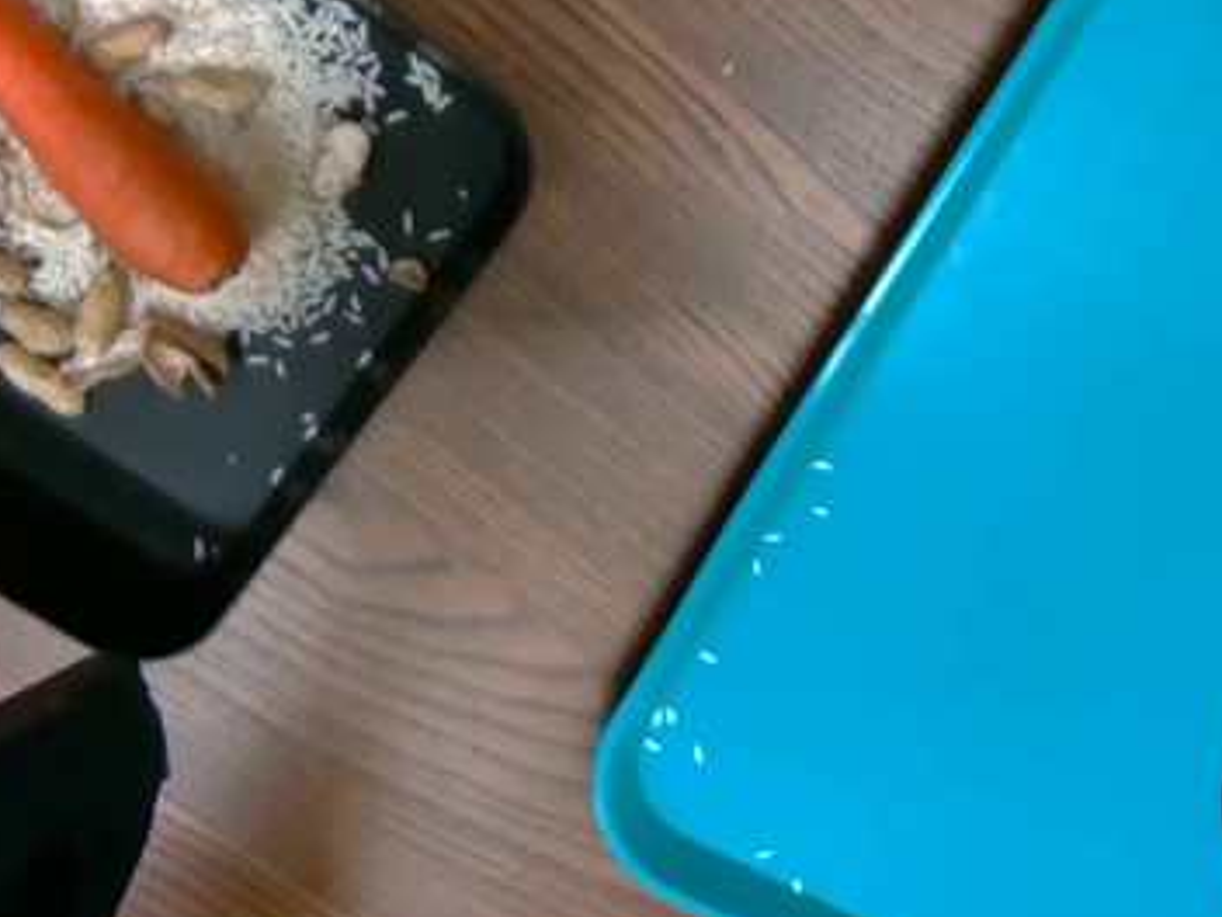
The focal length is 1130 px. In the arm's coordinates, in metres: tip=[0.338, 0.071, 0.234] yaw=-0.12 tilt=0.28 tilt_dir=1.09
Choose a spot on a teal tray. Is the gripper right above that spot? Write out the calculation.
Teal tray: pixel (1192, 453)
Spot straight below the gripper: (615, 273)
Gap right in the picture ≈ 0.180 m
Gap up in the picture ≈ -0.056 m
Picture right, in the arm's axes = (cos(yaw), sin(yaw)) = (cos(-0.12), sin(-0.12)) = (0.993, -0.120)
Picture up, in the arm's axes = (-sin(yaw), cos(yaw)) = (0.120, 0.993)
Move = gap right × picture right + gap up × picture up = 0.180 × (0.993, -0.120) + (-0.056) × (0.120, 0.993) = (0.172, -0.077) m
Goal = tip + move = (0.338, 0.071) + (0.172, -0.077) = (0.510, -0.006) m
Distance to move = √(0.172² + (-0.077)²) = 0.188 m
Lined up (within 0.02 m)? 0.188 ≥ 0.02, so no
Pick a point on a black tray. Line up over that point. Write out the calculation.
Black tray: pixel (112, 512)
Spot straight below the gripper: (615, 273)
Gap right in the picture ≈ -0.148 m
Gap up in the picture ≈ -0.070 m
Picture right, in the arm's axes = (cos(yaw), sin(yaw)) = (cos(-0.12), sin(-0.12)) = (0.993, -0.120)
Picture up, in the arm's axes = (-sin(yaw), cos(yaw)) = (0.120, 0.993)
Move = gap right × picture right + gap up × picture up = -0.148 × (0.993, -0.120) + (-0.070) × (0.120, 0.993) = (-0.155, -0.052) m
Goal = tip + move = (0.338, 0.071) + (-0.155, -0.052) = (0.183, 0.019) m
Distance to move = √((-0.155)² + (-0.052)²) = 0.163 m
Lined up to begin with (within 0.02 m)? 0.163 ≥ 0.02, so no
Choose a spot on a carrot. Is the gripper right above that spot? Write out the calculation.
Carrot: pixel (157, 213)
Spot straight below the gripper: (615, 273)
Gap right in the picture ≈ -0.114 m
Gap up in the picture ≈ 0.021 m
Picture right, in the arm's axes = (cos(yaw), sin(yaw)) = (cos(-0.12), sin(-0.12)) = (0.993, -0.120)
Picture up, in the arm's axes = (-sin(yaw), cos(yaw)) = (0.120, 0.993)
Move = gap right × picture right + gap up × picture up = -0.114 × (0.993, -0.120) + 0.021 × (0.120, 0.993) = (-0.111, 0.035) m
Goal = tip + move = (0.338, 0.071) + (-0.111, 0.035) = (0.227, 0.106) m
Distance to move = √((-0.111)² + 0.035²) = 0.116 m
Lined up (within 0.02 m)? 0.116 ≥ 0.02, so no
